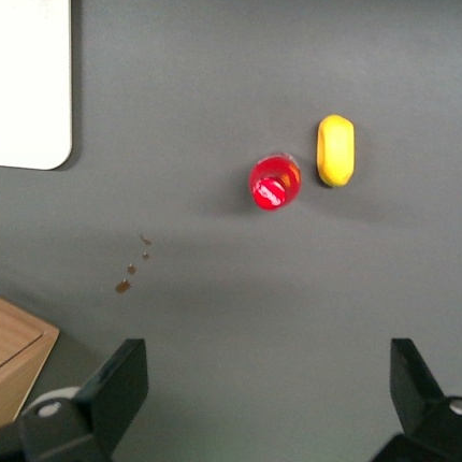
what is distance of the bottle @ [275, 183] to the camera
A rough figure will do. 342 millimetres
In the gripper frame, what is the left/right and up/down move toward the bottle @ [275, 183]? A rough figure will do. 3 millimetres left / 46 millimetres up
